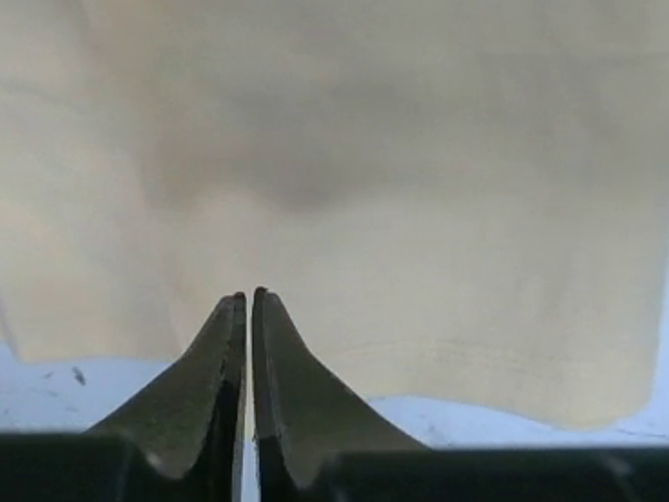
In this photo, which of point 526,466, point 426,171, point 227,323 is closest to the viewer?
point 526,466

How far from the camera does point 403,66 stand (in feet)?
0.572

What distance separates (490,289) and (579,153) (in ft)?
0.158

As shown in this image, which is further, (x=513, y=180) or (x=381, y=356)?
(x=381, y=356)

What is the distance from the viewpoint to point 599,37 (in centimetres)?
16.3

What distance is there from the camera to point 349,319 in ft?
0.756

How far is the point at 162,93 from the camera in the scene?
0.191 metres

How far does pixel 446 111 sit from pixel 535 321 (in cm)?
7.2

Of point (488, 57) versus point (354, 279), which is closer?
point (488, 57)

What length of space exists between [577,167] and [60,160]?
152mm

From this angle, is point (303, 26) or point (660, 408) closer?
point (303, 26)

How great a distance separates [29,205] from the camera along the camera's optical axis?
0.234 meters

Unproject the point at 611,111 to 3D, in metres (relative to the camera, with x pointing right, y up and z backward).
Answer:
(0.064, 0.033, -0.172)

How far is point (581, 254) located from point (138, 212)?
0.432 ft

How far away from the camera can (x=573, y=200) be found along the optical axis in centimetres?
18.8

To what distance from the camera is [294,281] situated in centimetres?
22.5

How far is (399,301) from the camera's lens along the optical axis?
0.725ft

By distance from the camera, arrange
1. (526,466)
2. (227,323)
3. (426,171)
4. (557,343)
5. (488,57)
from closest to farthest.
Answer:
(526,466) < (227,323) < (488,57) < (426,171) < (557,343)

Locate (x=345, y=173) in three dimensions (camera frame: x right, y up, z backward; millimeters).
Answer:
(3, 21, -194)

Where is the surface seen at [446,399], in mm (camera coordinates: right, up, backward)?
(37, -49, -245)

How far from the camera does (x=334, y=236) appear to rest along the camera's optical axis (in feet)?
0.683

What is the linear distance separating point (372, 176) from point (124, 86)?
0.074 metres

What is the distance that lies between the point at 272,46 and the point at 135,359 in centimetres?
14.8
